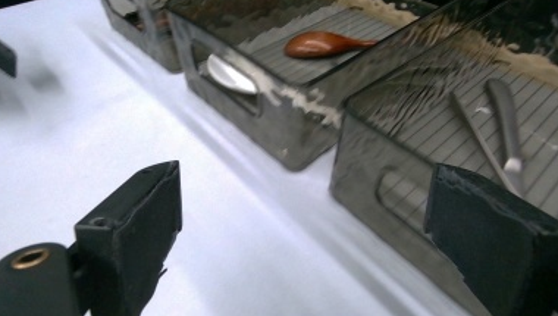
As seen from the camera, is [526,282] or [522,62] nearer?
[526,282]

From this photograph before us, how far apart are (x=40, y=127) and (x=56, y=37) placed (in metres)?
0.169

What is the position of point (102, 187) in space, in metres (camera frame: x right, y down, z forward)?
(-0.126, 0.021, 0.224)

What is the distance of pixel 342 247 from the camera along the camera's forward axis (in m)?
0.193

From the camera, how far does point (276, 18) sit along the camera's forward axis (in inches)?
13.79

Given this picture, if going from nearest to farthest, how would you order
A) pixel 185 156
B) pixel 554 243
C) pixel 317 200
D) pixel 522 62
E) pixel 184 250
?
pixel 554 243
pixel 184 250
pixel 317 200
pixel 185 156
pixel 522 62

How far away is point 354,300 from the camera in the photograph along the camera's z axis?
0.567ft

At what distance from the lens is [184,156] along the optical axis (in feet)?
0.792

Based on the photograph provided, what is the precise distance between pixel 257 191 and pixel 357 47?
0.204m

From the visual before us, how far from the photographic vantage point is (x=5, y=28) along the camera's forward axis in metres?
0.391

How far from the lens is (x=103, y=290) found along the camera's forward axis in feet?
0.201

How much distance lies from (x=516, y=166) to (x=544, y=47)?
0.473ft

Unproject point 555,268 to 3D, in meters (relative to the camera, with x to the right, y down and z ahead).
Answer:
(0.052, 0.021, 0.061)

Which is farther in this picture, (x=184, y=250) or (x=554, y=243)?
(x=184, y=250)

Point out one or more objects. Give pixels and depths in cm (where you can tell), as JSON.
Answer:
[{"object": "white spoon", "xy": [231, 74]}, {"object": "brown wooden spoon", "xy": [323, 44], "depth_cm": 32.3}]

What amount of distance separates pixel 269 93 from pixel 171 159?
0.097m

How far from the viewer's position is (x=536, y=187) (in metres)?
0.222

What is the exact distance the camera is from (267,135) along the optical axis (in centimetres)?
22.6
